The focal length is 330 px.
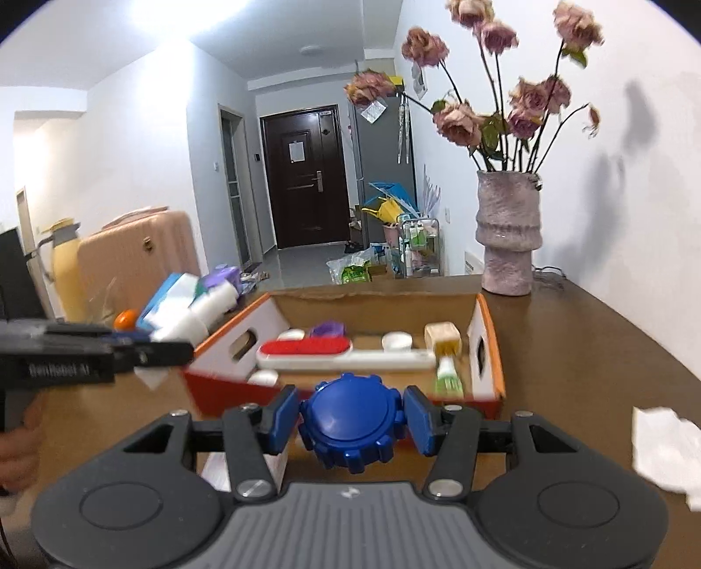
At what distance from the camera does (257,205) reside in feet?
13.613

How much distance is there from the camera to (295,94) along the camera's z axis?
3.913m

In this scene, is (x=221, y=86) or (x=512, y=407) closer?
(x=512, y=407)

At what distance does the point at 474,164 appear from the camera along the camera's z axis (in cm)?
126.1

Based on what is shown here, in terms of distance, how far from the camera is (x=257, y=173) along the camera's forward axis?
4156mm

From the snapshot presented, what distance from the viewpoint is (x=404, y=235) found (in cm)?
212.5

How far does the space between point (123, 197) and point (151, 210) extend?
2703mm

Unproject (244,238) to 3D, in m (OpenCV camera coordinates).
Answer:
(-1.389, -0.986, 3.948)

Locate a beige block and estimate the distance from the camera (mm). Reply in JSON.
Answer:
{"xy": [443, 335], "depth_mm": 408}

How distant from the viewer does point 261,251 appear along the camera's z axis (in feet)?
14.169

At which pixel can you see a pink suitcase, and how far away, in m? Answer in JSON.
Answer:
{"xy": [135, 267], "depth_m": 0.595}

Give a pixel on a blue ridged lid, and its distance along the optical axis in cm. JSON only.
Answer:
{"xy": [352, 427], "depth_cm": 12.4}

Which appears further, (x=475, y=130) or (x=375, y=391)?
(x=475, y=130)

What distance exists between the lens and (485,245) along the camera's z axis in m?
0.577

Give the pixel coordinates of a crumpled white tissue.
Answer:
(668,451)

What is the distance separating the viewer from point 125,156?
230.0 centimetres

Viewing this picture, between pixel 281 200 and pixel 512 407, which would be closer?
pixel 512 407

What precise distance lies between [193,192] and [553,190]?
2.768m

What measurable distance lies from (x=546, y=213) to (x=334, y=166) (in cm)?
422.7

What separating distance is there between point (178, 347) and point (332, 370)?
0.810 ft

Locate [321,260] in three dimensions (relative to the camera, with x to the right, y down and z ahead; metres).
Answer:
(-0.396, -0.701, 4.084)
